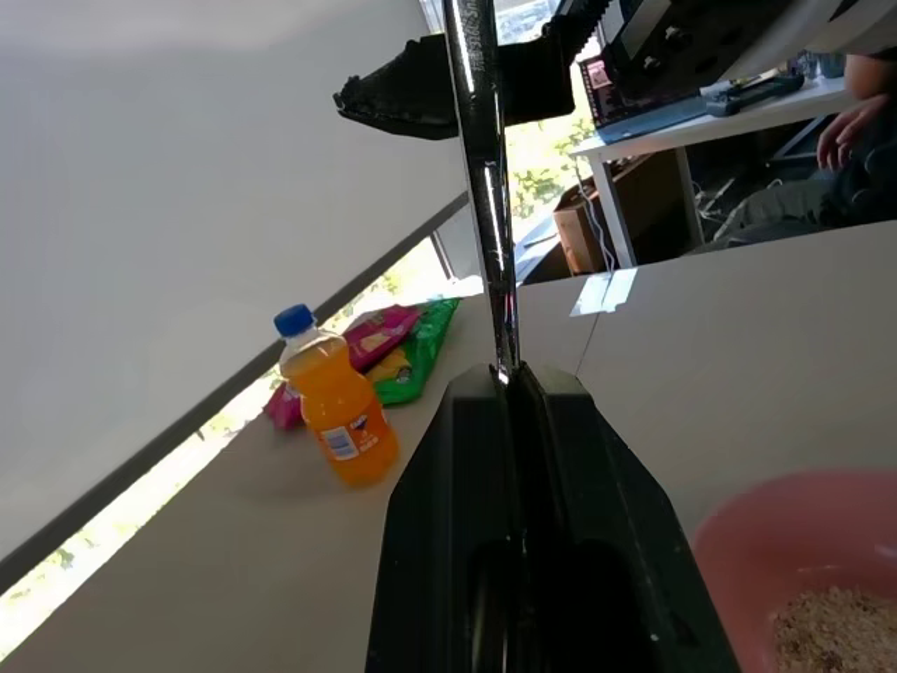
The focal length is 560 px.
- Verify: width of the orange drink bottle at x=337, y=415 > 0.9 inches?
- Yes.
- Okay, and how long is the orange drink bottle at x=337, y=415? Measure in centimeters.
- around 16.9 centimeters
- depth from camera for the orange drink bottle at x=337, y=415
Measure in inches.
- The orange drink bottle at x=337, y=415 sits about 18.0 inches away.
